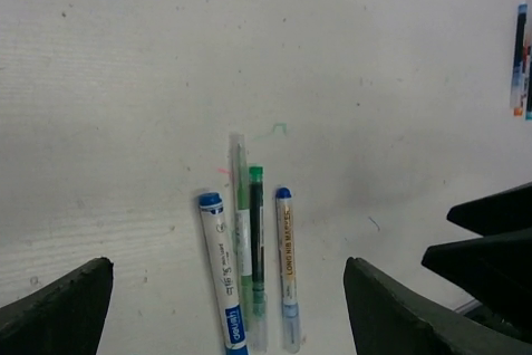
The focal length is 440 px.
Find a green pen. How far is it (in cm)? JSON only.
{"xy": [237, 138], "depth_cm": 30.8}
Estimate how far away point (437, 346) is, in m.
0.080
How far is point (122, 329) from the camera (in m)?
0.265
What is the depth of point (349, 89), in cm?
38.0
